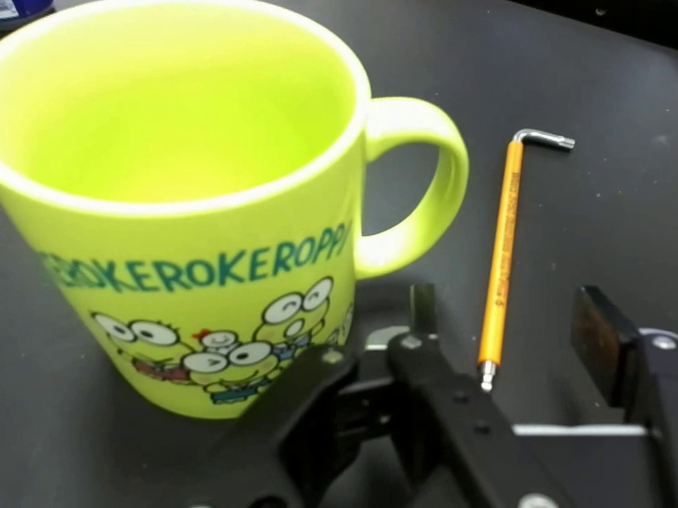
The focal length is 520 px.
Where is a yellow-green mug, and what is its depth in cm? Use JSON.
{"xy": [174, 124], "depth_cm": 16.5}
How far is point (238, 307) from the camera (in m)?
0.13
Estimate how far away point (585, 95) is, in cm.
31.7
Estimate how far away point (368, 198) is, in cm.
23.8
